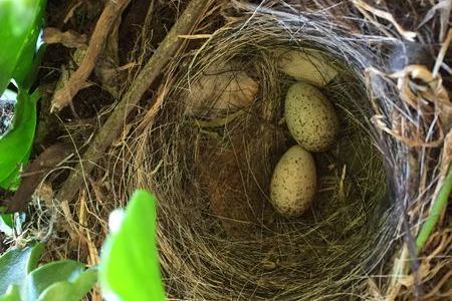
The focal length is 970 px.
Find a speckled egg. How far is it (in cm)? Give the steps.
Location: (293, 183)
Endpoints: (287, 216), (299, 145)
Size in pixels = sqrt((299 - 287)^2 + (216 - 145)^2) = 72 px
Real size ≈ 2.1 cm
Distance from the camera = focal length * real size / size in pixels = 970 * 2.1 / 72 = 28.3 cm
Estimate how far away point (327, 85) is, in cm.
28.6
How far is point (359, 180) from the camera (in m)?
0.284
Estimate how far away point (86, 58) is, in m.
0.249
